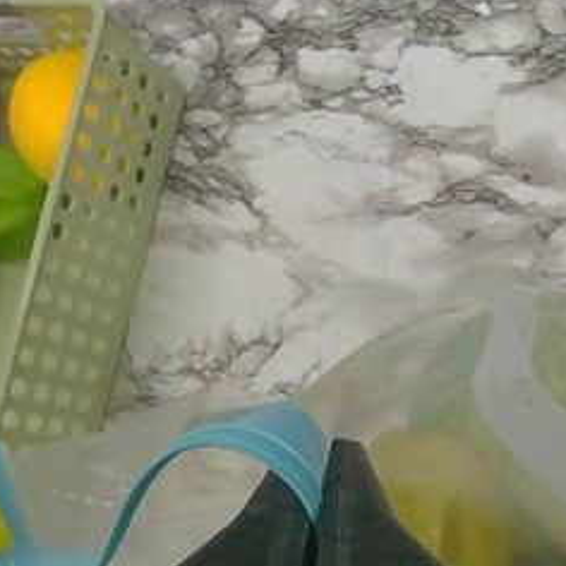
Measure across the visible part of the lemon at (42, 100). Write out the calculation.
Real size ≈ 5.8 cm
Endpoints: (27, 161), (55, 52)
Size in the image = sqrt((55 - 27)^2 + (161 - 52)^2) = 113 px
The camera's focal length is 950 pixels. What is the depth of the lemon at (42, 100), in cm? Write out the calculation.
Distance = focal length * real size / size in the image = 950 * 5.8 / 113 = 48.8 cm
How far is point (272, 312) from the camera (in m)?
0.462
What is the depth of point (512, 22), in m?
0.440
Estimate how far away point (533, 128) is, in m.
0.425
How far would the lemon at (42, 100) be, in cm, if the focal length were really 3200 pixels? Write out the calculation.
Distance = focal length * real size / size in the image = 3200 * 5.8 / 113 = 164.2 cm
